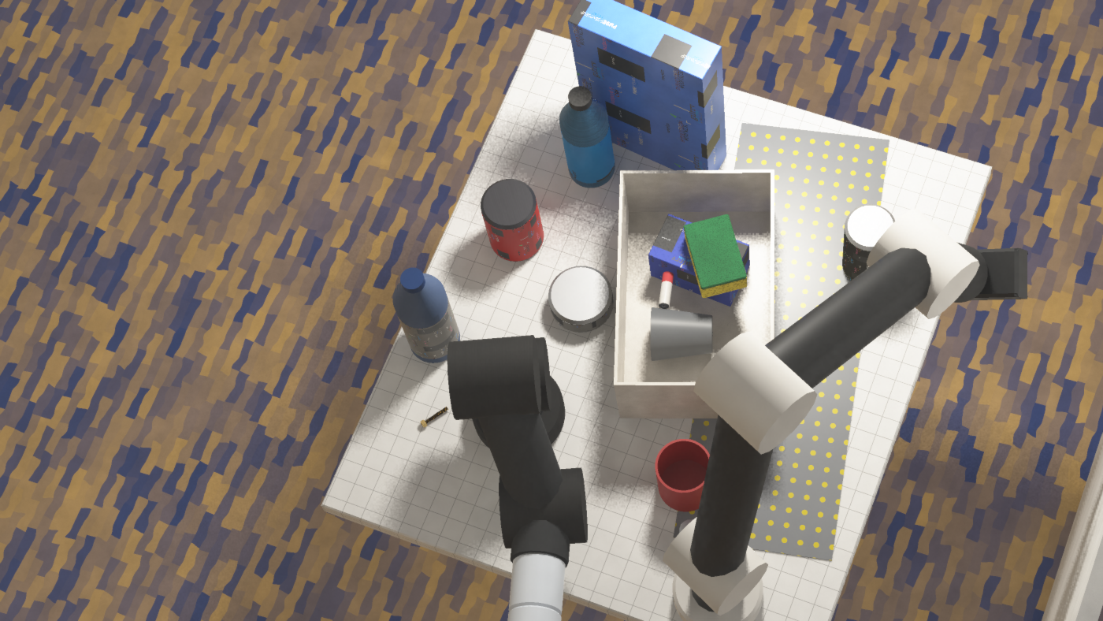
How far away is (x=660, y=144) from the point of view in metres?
2.978

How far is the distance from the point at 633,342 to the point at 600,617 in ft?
2.882

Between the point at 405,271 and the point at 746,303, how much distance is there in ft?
1.539

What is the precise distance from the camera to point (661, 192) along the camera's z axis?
2.948 m

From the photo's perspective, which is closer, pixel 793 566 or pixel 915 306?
pixel 915 306

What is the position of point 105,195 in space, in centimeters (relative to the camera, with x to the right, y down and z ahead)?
(-81.9, -21.0, 407.5)

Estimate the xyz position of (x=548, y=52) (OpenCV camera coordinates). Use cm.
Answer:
(-0.4, -36.3, 312.1)

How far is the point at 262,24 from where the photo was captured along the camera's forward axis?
164.83 inches

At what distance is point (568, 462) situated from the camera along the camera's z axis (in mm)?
2880

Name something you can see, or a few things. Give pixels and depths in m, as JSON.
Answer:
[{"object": "bottle", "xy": [425, 315], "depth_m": 2.818}, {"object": "mug", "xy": [681, 474], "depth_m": 2.853}]

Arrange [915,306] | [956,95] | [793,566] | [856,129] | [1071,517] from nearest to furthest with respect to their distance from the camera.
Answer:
[915,306] < [793,566] < [856,129] < [1071,517] < [956,95]

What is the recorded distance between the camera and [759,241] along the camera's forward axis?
2972 mm

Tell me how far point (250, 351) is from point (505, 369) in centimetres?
144.0

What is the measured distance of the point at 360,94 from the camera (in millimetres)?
4108

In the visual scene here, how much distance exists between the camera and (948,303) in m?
2.526

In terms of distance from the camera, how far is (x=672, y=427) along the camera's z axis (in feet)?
9.467

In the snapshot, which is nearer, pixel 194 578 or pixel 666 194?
pixel 666 194

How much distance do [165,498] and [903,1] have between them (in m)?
1.606
